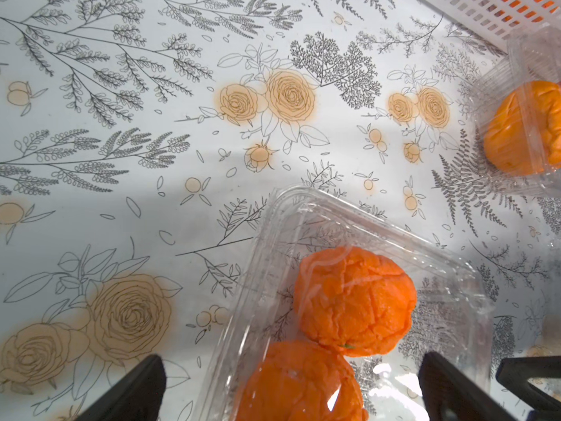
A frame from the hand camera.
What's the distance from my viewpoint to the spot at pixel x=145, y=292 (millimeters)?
It's 149 mm away.
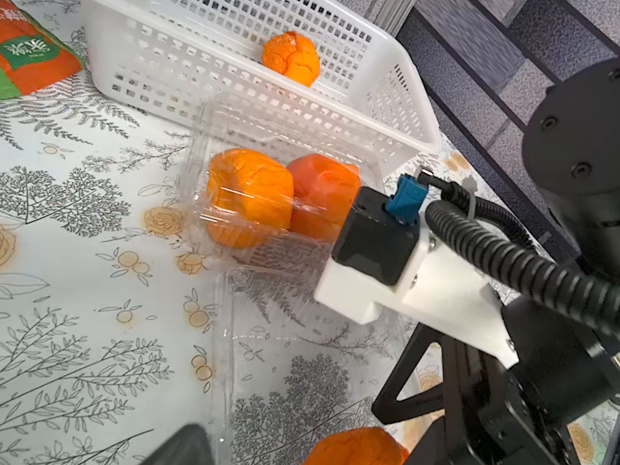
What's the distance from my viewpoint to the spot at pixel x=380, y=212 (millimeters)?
It's 177 mm away.
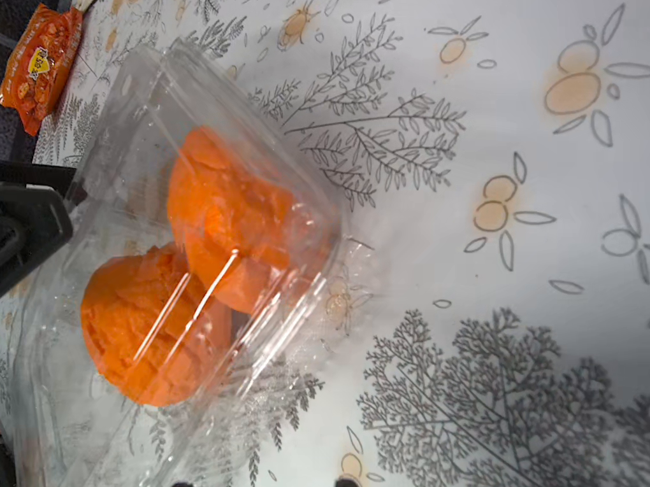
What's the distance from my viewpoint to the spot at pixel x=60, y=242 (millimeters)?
It's 121 mm away.
